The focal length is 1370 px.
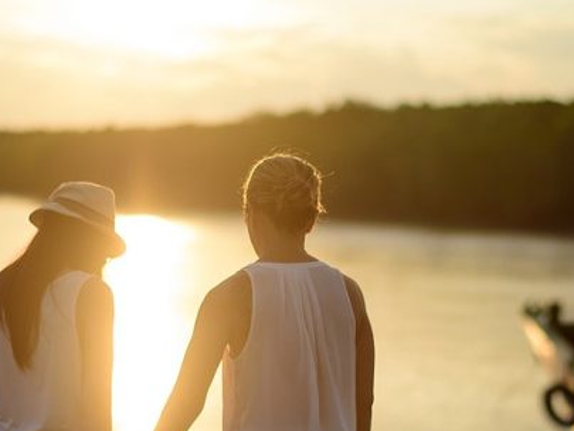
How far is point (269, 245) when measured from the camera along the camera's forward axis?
14.2ft

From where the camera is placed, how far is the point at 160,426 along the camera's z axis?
14.6 feet

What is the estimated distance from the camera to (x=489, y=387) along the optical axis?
36.5 meters

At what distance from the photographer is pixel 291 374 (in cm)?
430

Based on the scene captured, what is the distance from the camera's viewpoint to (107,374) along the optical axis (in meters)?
4.93

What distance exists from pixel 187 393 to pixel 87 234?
0.94 meters

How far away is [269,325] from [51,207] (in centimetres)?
115

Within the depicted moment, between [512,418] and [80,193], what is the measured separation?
2795 centimetres

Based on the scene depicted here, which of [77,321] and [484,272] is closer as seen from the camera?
[77,321]

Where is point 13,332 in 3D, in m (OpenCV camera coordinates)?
(-0.99, 0.42, 4.92)

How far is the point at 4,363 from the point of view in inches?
197

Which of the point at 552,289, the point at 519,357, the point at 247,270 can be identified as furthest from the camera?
the point at 552,289

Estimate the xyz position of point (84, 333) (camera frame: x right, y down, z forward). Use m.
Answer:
(-0.73, 0.43, 4.90)

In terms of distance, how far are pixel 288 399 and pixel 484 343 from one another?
138ft

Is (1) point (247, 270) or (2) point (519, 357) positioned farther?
(2) point (519, 357)

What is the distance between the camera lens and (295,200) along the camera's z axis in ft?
14.1

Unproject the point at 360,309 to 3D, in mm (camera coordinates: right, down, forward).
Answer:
(242, 309, 4471)

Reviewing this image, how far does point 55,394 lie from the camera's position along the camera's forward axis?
4.90 metres

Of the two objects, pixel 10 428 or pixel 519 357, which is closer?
pixel 10 428

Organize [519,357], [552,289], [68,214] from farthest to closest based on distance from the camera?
[552,289], [519,357], [68,214]

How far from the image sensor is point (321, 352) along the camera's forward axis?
4.37m

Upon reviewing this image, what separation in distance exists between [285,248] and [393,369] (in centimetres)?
3475

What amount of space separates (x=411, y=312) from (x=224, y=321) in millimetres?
51793
